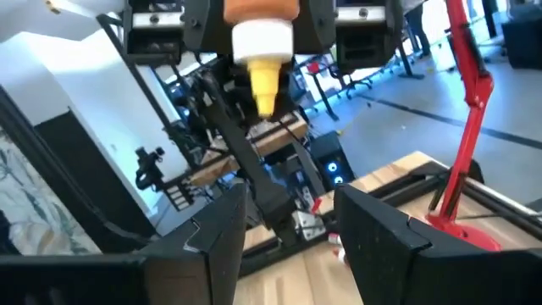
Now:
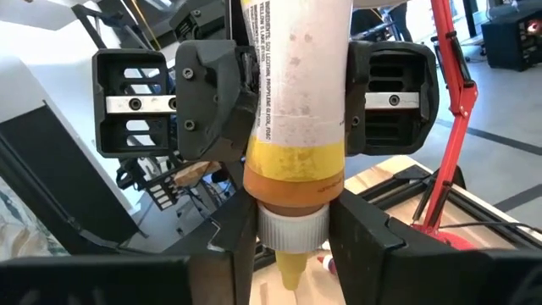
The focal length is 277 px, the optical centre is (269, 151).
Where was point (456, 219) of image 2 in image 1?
[472, 212]
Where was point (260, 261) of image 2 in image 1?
[277, 255]
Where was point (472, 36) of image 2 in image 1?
[492, 37]
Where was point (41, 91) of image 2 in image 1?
[66, 99]
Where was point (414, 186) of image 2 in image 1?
[430, 182]
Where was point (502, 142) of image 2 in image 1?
[525, 143]
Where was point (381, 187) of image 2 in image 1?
[397, 183]
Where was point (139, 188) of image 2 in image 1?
[157, 189]
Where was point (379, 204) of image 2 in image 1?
[395, 199]
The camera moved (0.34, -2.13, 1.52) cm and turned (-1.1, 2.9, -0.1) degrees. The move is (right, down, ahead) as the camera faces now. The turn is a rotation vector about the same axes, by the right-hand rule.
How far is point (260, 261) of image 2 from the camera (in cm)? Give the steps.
Same point in image 1: (277, 255)
Lens distortion: small
Without the rotation = (277, 255) rotated by (1.1, -2.9, 0.1) degrees = (263, 249)
Shift in y = 249 - 261 = -12 px
Pixels from centre = 249 - 151 = 98 px
Depth = (focal length · move down - pixels from centre · move ahead) / shift = (277 · (-2.13) - 98 · 1.52) / (-12) = (-590.01 - 148.96) / (-12) = -738.97 / (-12) = 61.6 cm
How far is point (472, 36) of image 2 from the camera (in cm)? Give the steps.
Same point in image 1: (492, 37)
Lens distortion: small
Without the rotation = (492, 37) rotated by (1.1, -2.9, 0.1) degrees = (472, 36)
Shift in x = 472 - 472 = 0 px, too small to triangulate
Estimated depth ≈ 375.4 cm
